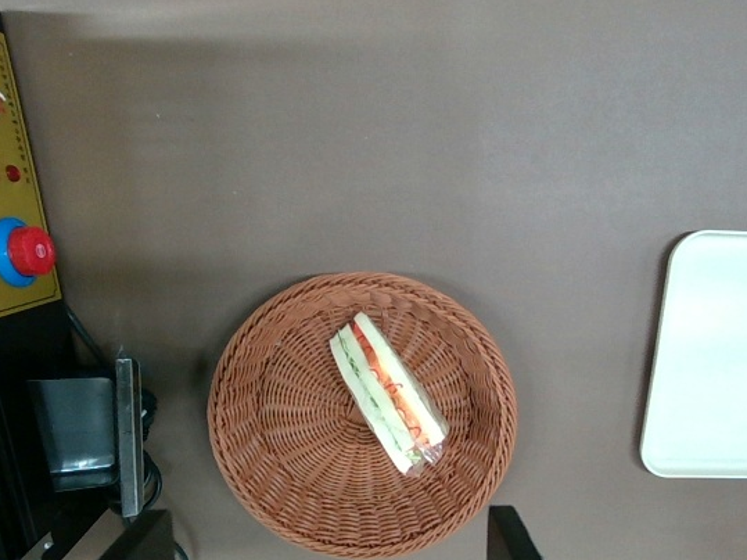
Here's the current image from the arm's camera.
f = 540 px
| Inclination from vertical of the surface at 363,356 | 42 deg |
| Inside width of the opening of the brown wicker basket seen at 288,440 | 10.8 in |
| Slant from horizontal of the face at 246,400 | 58 deg |
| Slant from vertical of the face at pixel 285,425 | 89 deg |
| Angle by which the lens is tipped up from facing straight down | 8 deg |
